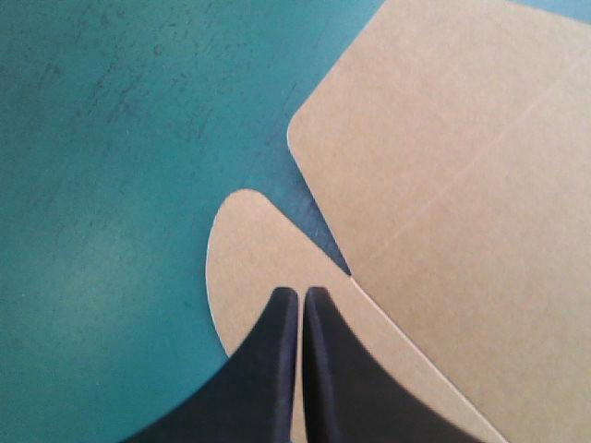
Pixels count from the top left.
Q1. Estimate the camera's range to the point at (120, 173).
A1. 33.8 cm

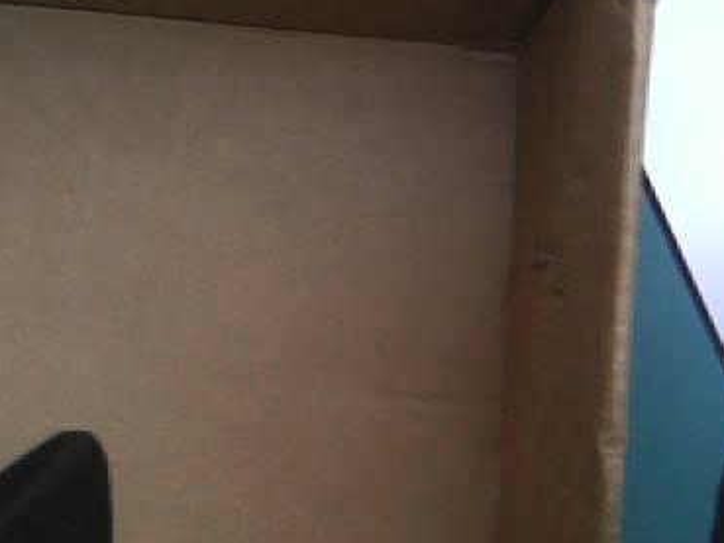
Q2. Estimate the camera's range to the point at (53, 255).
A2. 26.7 cm

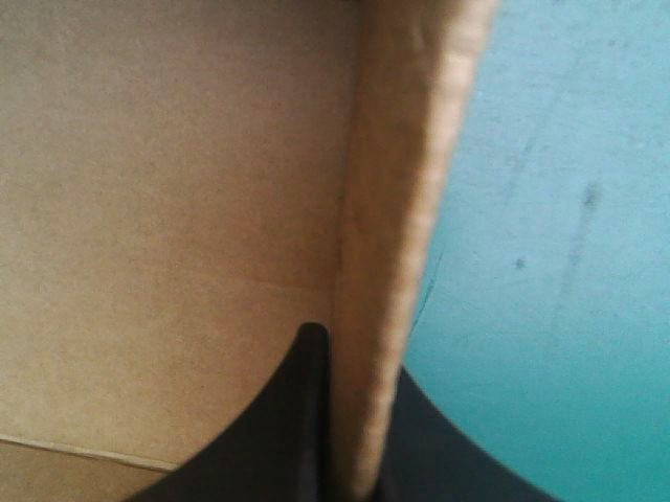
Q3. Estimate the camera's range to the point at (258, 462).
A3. 6.8 cm

